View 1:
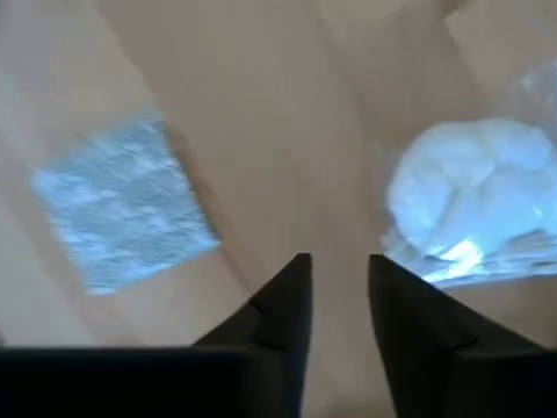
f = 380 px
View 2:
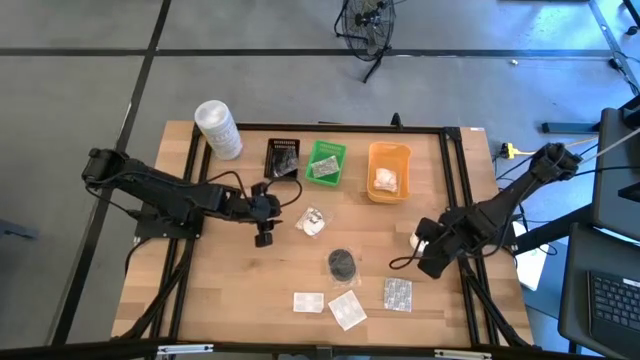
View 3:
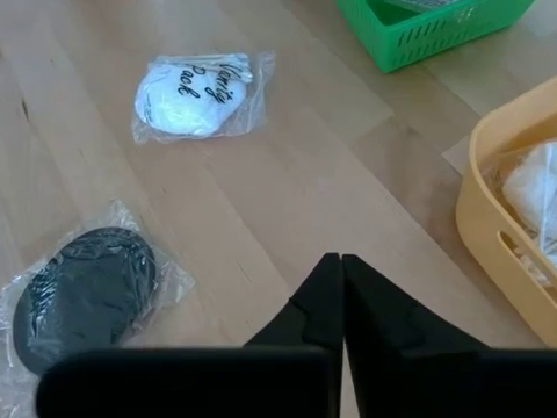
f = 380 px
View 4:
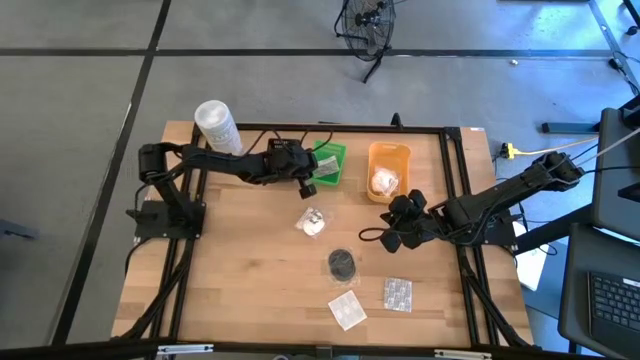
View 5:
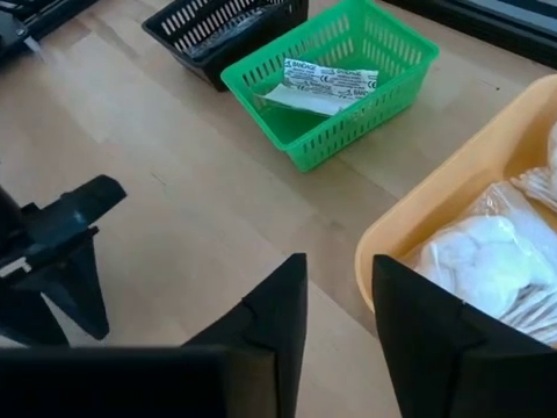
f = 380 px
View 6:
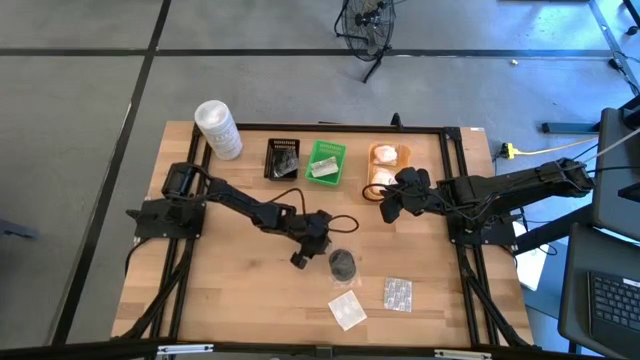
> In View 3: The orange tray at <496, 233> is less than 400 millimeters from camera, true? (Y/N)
Y
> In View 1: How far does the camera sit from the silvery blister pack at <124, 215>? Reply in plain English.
Relative to the camera, the silvery blister pack at <124, 215> sits at a depth of 219 millimeters.
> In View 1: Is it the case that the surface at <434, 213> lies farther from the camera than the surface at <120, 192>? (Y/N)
N
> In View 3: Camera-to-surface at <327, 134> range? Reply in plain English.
Measured from the camera, the surface at <327, 134> is 282 millimeters away.
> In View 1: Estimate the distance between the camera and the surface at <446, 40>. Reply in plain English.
The distance between the lens and the surface at <446, 40> is 165 millimeters.
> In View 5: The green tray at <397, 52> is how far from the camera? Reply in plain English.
Measured from the camera, the green tray at <397, 52> is 332 millimeters away.
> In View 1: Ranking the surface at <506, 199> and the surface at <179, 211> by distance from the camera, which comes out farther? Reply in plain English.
Of the two, the surface at <506, 199> and the surface at <179, 211>, the farther is the surface at <179, 211>.
